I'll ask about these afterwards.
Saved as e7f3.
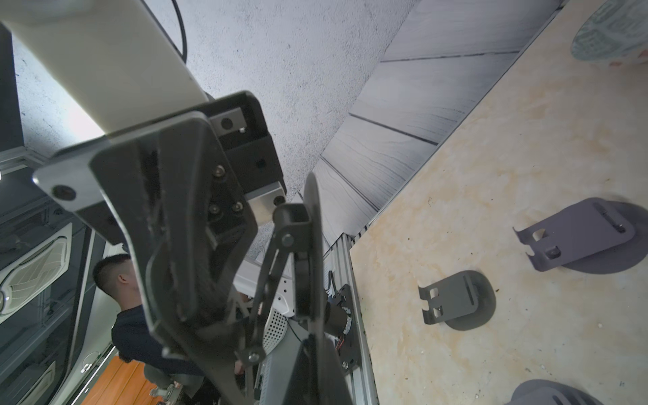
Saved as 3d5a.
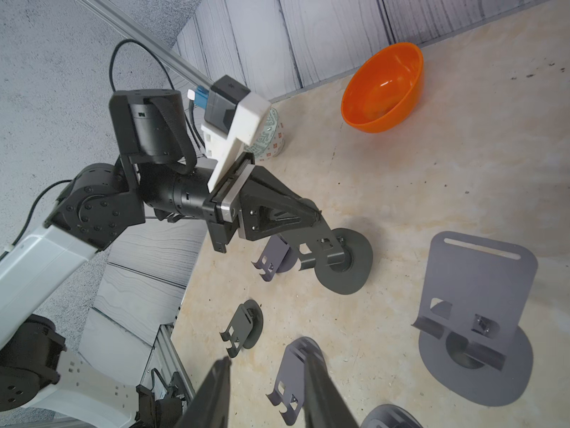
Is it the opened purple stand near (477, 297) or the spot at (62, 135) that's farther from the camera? The more distant is the spot at (62, 135).
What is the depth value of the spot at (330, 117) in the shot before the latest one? Around 58.3 cm.
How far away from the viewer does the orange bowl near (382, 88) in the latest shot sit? Close to 38.0 cm.
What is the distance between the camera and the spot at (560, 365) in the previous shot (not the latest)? 21.7 cm, roughly.
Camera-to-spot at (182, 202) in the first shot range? Estimated at 8.7 cm.
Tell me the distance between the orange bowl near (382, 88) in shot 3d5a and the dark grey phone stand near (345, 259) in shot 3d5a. Looks like 25.1 cm.
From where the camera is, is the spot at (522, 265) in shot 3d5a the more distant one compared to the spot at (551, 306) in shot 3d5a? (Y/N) N.
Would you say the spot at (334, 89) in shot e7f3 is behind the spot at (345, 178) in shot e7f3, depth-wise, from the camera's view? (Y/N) N.
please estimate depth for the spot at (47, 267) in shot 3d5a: Close to 23.2 cm.
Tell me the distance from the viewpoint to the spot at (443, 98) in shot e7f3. It's 55.8 cm away.
